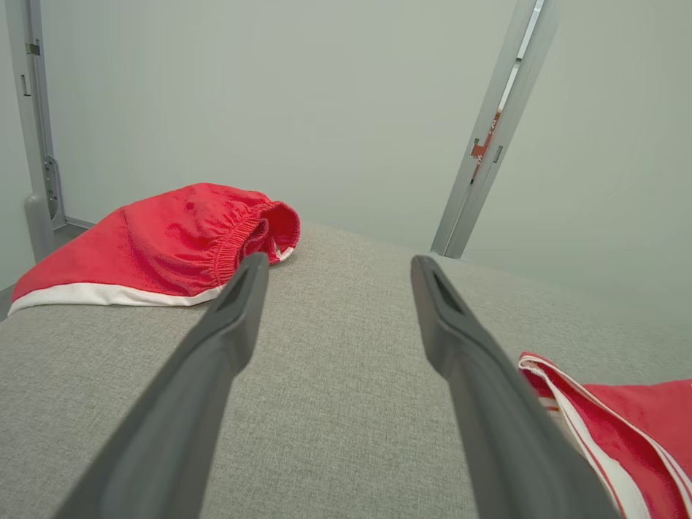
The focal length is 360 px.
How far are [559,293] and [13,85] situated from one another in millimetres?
918

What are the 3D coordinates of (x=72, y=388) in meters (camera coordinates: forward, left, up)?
(0.224, 0.179, -0.085)

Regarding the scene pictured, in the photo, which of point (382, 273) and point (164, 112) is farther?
point (164, 112)

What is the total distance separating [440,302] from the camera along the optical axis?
0.288 ft

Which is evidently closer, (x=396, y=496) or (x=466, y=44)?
(x=396, y=496)

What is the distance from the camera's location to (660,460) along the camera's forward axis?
22.5cm

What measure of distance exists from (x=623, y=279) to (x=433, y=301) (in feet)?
3.09

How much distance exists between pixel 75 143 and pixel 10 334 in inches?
31.25

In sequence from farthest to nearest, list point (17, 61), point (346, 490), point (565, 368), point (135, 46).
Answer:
point (135, 46)
point (17, 61)
point (565, 368)
point (346, 490)

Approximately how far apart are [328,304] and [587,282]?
0.74 meters

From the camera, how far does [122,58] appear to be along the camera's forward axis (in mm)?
735

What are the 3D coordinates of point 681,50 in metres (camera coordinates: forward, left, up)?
(0.616, -0.594, 0.369)

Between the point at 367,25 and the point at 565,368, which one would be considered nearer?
the point at 565,368

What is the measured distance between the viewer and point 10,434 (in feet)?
0.63

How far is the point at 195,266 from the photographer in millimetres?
298

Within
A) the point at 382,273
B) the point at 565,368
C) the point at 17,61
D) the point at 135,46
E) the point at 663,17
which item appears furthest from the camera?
the point at 135,46

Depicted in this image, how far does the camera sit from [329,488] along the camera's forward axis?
0.21 m

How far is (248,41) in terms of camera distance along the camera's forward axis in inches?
27.37

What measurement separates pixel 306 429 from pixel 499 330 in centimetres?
22.5

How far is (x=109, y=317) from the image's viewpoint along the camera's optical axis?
0.28 meters

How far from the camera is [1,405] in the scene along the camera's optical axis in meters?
0.20

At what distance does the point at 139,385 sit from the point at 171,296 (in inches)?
3.42

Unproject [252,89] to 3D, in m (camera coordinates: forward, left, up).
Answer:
(0.735, 0.196, 0.362)
